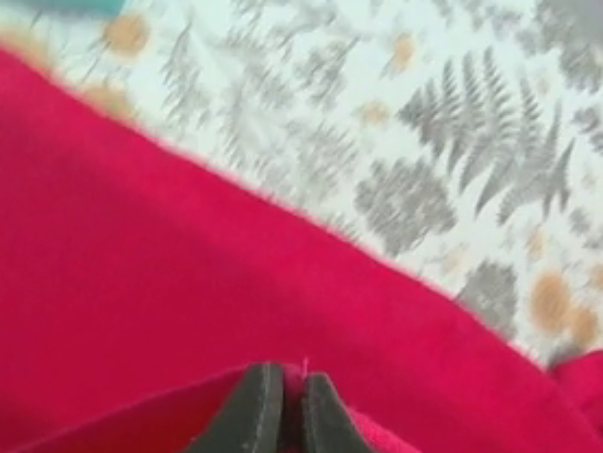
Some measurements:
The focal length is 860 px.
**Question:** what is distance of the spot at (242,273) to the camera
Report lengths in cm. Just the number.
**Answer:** 40.0

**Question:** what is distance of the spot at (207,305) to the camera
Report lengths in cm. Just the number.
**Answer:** 38.7

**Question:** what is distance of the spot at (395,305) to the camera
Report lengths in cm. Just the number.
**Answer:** 45.3

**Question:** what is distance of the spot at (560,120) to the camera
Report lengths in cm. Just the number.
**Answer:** 56.1

